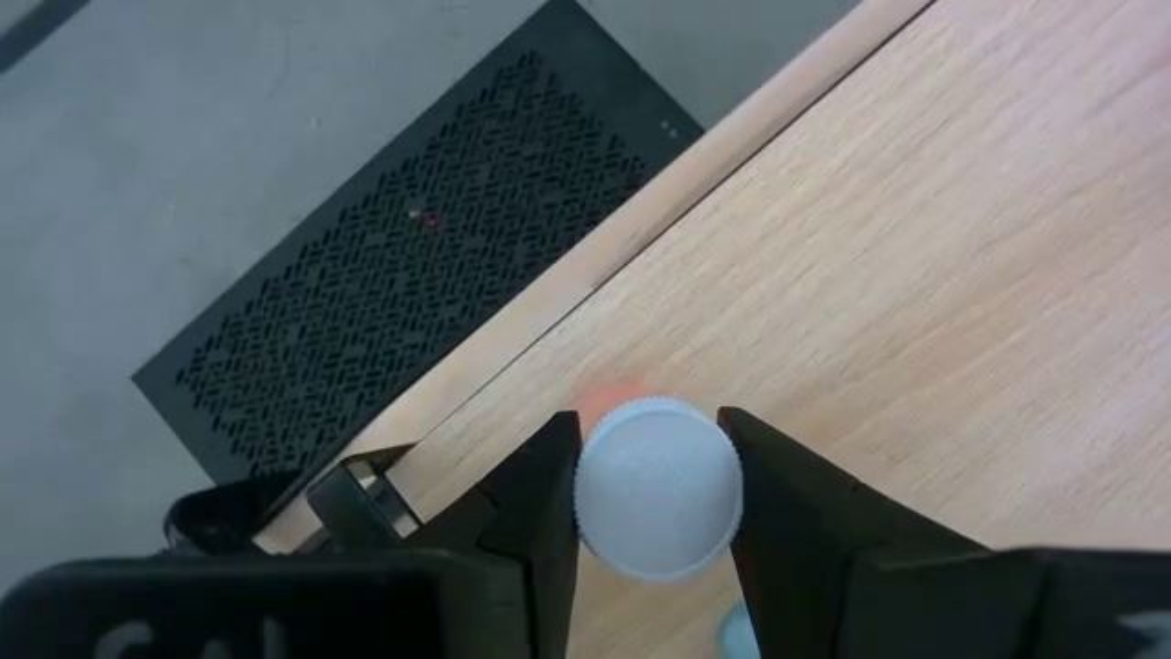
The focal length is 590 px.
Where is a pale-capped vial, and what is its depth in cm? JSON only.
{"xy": [661, 493], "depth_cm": 8.6}
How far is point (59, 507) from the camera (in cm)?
102.3
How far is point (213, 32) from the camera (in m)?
1.082
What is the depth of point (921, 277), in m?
0.145
